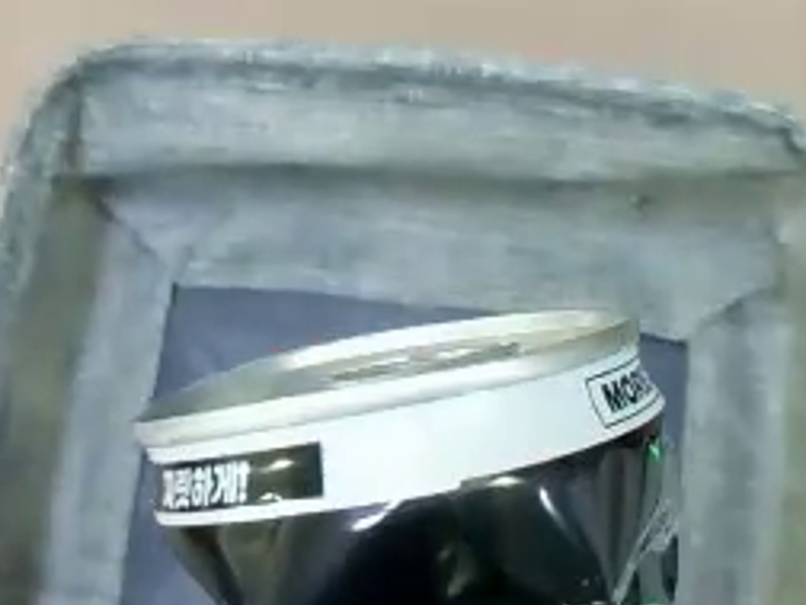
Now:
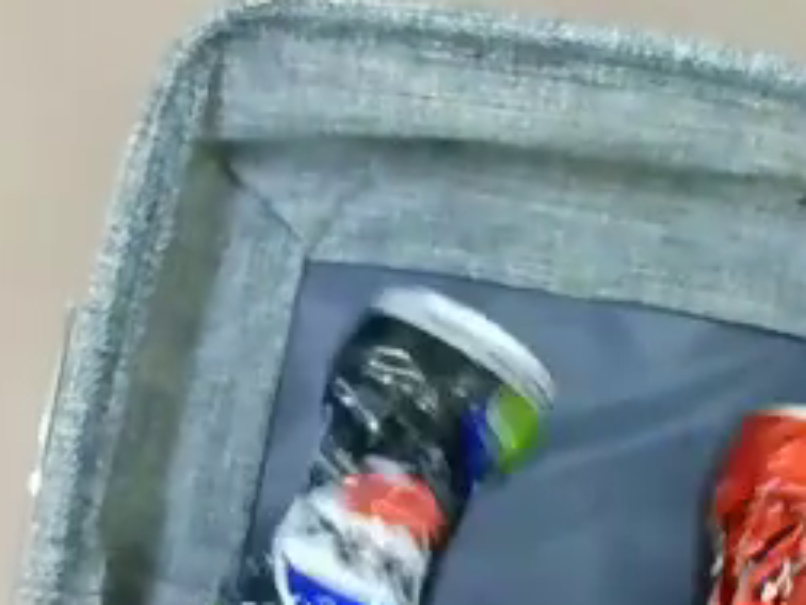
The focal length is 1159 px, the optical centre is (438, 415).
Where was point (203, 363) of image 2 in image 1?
[83, 386]
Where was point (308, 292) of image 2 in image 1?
[177, 316]
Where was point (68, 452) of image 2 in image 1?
out of view
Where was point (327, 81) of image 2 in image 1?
[175, 116]
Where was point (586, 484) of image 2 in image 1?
hidden
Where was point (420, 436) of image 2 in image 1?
moved
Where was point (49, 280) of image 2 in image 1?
out of view
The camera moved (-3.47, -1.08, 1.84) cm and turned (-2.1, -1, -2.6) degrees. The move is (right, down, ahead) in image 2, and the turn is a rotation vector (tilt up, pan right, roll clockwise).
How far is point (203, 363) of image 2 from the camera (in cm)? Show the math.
Match in image 1: (83, 386)
Lens distortion: too large to triangulate
Estimated depth ≈ 32.0 cm
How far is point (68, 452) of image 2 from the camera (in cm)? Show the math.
Match in image 1: out of view, so can't triangulate
Estimated depth ≈ 24.7 cm
